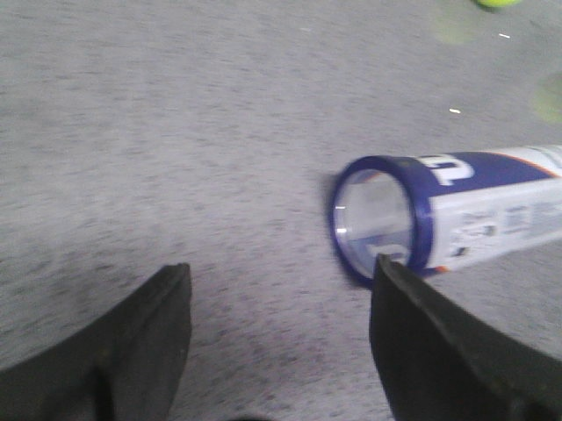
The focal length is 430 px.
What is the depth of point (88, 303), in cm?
20.4
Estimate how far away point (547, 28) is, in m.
0.570
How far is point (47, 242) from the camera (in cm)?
20.7
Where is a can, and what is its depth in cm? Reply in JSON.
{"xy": [442, 212], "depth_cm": 22.4}
